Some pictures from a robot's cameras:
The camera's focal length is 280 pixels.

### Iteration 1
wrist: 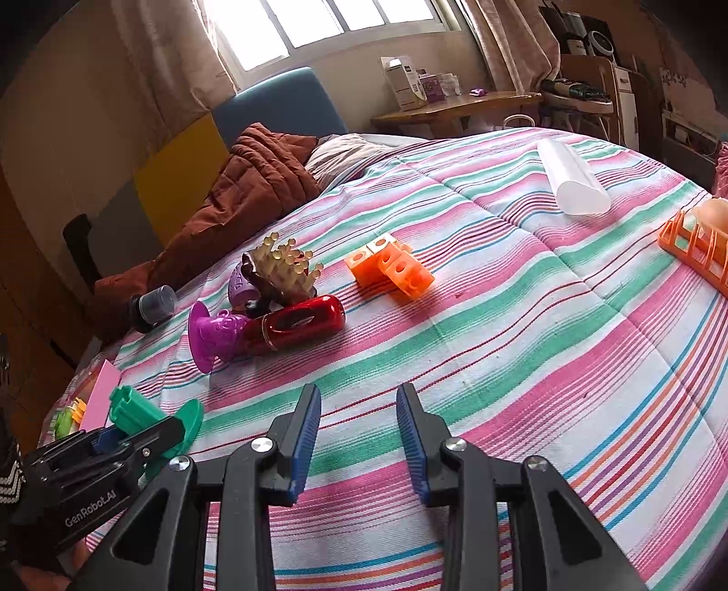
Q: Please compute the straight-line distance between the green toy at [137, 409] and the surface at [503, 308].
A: 23.9 cm.
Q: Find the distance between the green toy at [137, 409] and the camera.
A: 13.7 cm.
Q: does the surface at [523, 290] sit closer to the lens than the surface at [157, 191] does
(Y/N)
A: Y.
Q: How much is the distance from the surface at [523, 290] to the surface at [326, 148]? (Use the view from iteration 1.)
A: 55.8 cm.

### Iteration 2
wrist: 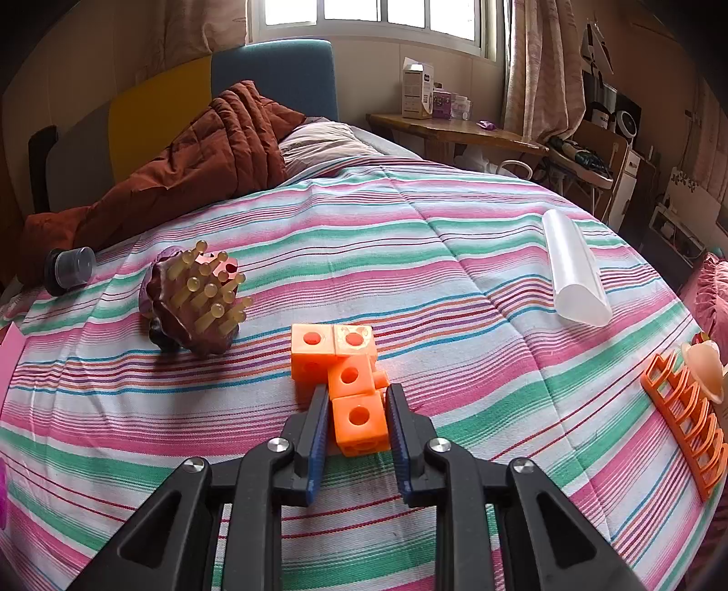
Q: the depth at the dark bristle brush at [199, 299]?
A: 12.4 cm.

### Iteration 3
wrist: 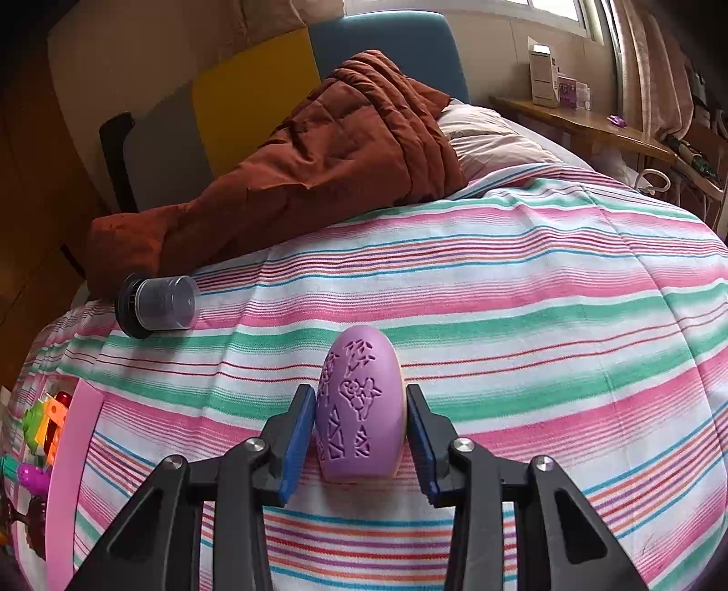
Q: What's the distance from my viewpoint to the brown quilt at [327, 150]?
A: 24.3 cm.
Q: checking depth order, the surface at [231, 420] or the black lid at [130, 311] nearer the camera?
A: The surface at [231, 420].

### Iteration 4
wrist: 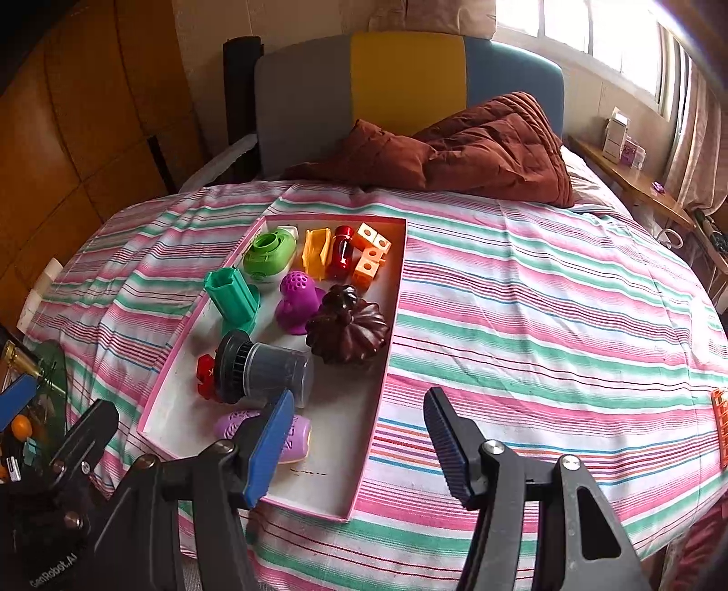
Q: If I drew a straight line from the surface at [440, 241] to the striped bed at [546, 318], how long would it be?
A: 16.1 cm.
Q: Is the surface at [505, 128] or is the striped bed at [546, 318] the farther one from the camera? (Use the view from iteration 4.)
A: The surface at [505, 128].
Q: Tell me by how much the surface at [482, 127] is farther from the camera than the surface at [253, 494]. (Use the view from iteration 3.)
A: 25.0 cm.
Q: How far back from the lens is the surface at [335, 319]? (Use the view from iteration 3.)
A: 16.9 cm.
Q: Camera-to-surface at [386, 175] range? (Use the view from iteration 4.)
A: 39.3 cm.
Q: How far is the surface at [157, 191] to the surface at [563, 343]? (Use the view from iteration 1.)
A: 111.2 cm.
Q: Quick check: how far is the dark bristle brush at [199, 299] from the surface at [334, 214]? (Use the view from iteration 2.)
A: 16.9 cm.
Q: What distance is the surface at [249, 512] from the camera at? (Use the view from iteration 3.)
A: 5.2 cm.
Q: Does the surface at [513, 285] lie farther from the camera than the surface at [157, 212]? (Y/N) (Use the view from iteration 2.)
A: N.
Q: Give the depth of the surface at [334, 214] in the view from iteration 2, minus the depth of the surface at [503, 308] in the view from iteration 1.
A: 11.8 cm.
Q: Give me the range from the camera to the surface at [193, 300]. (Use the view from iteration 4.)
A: 30.1 cm.
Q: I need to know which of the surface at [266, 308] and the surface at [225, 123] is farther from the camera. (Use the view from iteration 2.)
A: The surface at [225, 123].
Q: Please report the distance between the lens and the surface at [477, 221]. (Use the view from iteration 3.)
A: 20.5 cm.
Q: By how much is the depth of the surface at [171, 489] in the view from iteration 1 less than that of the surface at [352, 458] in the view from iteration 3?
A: 4.1 cm.
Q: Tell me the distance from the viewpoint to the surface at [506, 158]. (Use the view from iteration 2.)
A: 73.8 cm.
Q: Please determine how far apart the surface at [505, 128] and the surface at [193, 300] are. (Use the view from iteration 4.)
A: 62.5 cm.
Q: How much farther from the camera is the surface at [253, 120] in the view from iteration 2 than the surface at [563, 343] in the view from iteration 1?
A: 24.2 cm.
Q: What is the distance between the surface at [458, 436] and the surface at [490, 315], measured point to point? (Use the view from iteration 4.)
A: 20.4 cm.
